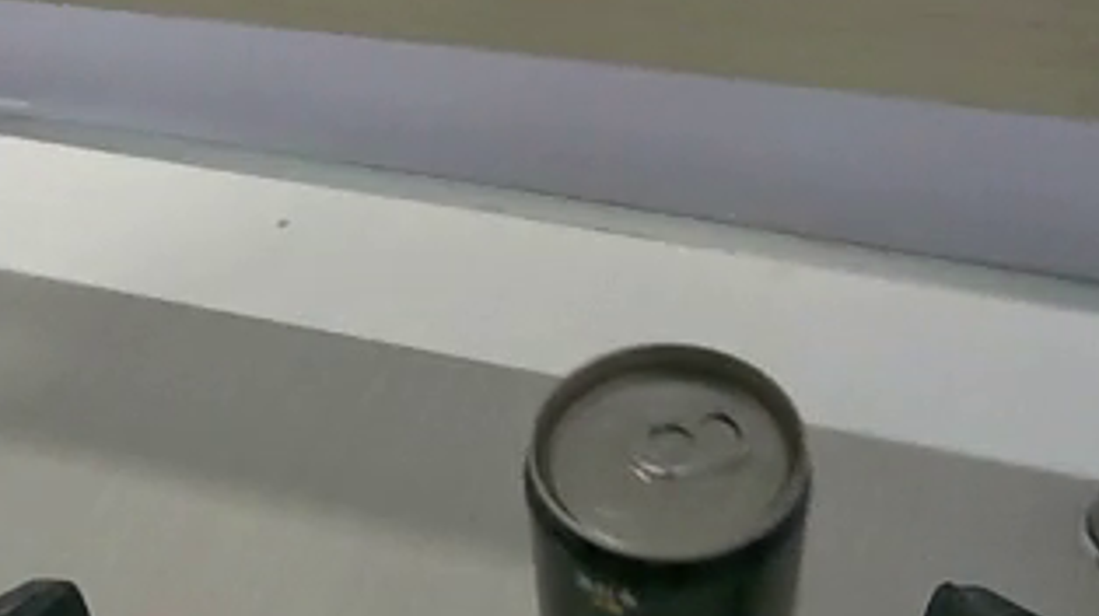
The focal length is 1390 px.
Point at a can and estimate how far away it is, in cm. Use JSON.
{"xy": [670, 474], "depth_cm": 26.5}
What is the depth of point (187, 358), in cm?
51.4
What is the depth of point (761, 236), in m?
0.637
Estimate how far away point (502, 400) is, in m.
0.479
